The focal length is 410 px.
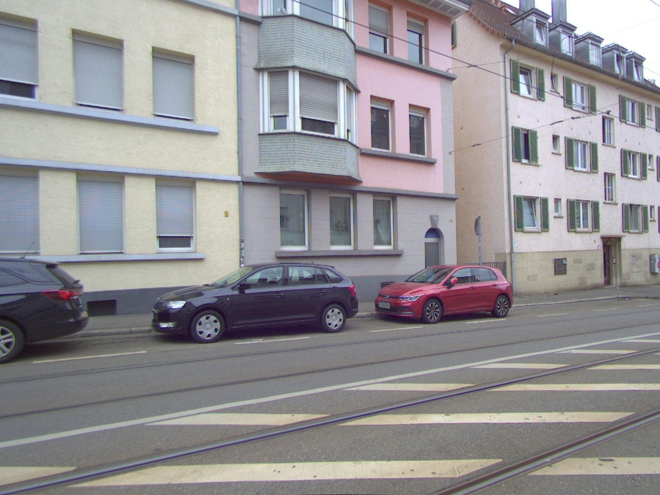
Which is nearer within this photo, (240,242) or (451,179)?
(240,242)

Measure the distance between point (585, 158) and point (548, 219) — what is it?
4519mm

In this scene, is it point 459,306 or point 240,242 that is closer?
point 459,306

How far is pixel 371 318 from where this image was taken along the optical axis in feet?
32.5

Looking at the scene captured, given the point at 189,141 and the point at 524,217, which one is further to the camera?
the point at 524,217

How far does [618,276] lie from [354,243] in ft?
55.9

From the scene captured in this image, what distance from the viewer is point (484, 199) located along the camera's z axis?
17920 millimetres

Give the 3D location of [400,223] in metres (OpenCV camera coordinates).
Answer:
(2.53, -0.83, 14.46)

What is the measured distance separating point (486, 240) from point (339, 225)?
25.8ft

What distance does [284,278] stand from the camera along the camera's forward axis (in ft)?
26.8

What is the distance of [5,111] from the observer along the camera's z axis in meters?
9.21

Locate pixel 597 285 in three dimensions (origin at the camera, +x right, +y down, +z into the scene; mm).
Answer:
(13272, 1817, 19573)

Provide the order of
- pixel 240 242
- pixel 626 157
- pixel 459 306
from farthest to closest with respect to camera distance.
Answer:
pixel 626 157
pixel 240 242
pixel 459 306

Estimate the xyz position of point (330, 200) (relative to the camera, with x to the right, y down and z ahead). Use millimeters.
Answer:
(25, -1544, 13921)

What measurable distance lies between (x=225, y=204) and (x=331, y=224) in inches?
151

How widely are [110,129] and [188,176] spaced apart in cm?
206

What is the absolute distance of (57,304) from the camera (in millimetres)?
6431

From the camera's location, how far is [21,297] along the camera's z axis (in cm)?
610

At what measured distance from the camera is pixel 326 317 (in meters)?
8.57

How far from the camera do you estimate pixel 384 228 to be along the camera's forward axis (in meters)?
14.8

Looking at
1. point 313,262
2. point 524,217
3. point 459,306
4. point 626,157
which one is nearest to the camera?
point 459,306

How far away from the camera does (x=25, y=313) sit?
6122 millimetres

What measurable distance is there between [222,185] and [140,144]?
2197 mm
